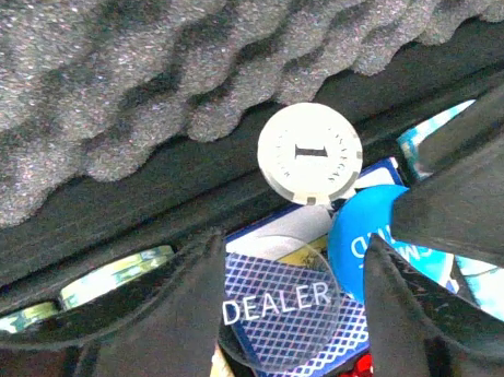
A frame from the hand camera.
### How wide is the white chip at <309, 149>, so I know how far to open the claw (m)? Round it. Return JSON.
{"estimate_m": 0.04}

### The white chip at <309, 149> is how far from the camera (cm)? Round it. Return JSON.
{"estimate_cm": 18}

